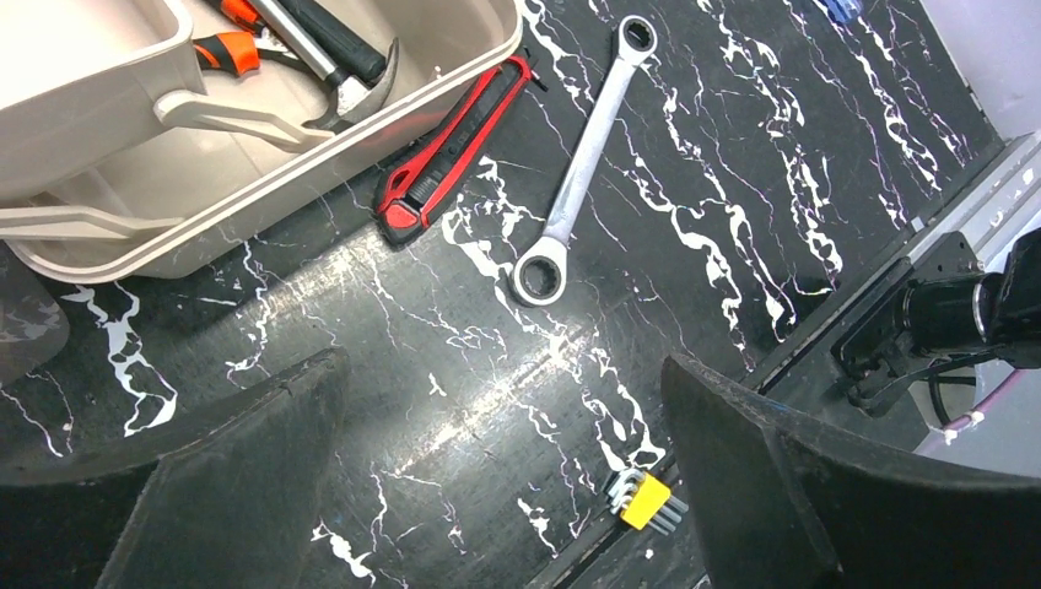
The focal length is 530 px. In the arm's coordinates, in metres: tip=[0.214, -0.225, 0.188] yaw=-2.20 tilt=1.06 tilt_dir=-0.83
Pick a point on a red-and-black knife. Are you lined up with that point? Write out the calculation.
Red-and-black knife: at (421, 183)
Going straight down, the gripper lands at: (404, 369)
Gap right in the picture ≈ 0.003 m
Gap up in the picture ≈ 0.107 m
Picture right, in the arm's axes = (cos(yaw), sin(yaw)) = (cos(-2.20), sin(-2.20)) = (-0.589, -0.808)
Picture up, in the arm's axes = (-sin(yaw), cos(yaw)) = (0.808, -0.589)
Move = gap right × picture right + gap up × picture up = 0.003 × (-0.589, -0.808) + 0.107 × (0.808, -0.589) = (0.085, -0.065) m
Goal = tip + move = (0.214, -0.225) + (0.085, -0.065) = (0.299, -0.290) m
Length of the move = √(0.085² + (-0.065)²) = 0.107 m
Lined up (within 0.02 m)? 0.107 ≥ 0.02, so no
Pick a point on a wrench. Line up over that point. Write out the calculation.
Wrench: at (544, 260)
Going straight down, the gripper lands at: (404, 369)
Gap right in the picture ≈ 0.084 m
Gap up in the picture ≈ 0.070 m
Picture right, in the arm's axes = (cos(yaw), sin(yaw)) = (cos(-2.20), sin(-2.20)) = (-0.589, -0.808)
Picture up, in the arm's axes = (-sin(yaw), cos(yaw)) = (0.808, -0.589)
Move = gap right × picture right + gap up × picture up = 0.084 × (-0.589, -0.808) + 0.070 × (0.808, -0.589) = (0.007, -0.109) m
Goal = tip + move = (0.214, -0.225) + (0.007, -0.109) = (0.221, -0.334) m
Length of the move = √(0.007² + (-0.109)²) = 0.109 m
Already lined up (within 0.02 m)? 0.109 ≥ 0.02, so no
